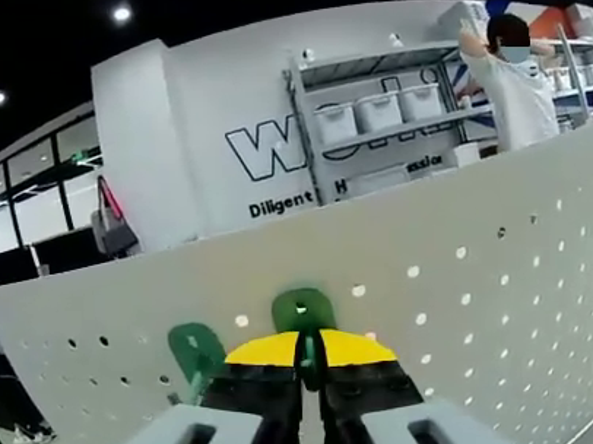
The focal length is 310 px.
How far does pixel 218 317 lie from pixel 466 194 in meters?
0.123

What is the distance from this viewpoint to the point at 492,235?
0.129 m

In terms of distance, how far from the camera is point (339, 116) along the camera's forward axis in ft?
6.384

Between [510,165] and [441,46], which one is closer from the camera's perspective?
[510,165]

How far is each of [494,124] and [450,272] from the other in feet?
10.234

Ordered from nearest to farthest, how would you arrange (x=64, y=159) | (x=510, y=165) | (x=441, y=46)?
1. (x=510, y=165)
2. (x=441, y=46)
3. (x=64, y=159)

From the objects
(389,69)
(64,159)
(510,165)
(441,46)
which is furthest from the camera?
(64,159)

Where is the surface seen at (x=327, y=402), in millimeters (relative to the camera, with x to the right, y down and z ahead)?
(8, 48, 72)

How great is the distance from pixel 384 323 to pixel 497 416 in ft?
0.462

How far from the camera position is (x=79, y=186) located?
9.453ft

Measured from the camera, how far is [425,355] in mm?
137

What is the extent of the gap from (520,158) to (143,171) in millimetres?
2492

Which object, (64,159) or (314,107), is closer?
(314,107)

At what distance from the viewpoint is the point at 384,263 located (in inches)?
5.02

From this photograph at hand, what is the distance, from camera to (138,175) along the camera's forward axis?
2210 millimetres

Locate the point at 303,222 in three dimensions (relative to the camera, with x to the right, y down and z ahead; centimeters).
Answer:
(0.3, 0.0, 12.3)

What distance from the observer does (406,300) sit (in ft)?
0.429

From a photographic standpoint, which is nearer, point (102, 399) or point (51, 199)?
point (102, 399)

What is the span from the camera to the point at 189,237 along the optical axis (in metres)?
2.300

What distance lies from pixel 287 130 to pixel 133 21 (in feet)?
5.986

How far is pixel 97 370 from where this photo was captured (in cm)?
13.1

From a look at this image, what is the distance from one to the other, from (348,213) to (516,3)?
14.563 ft

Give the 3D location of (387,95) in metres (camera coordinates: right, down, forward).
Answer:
(0.624, -0.849, 1.912)
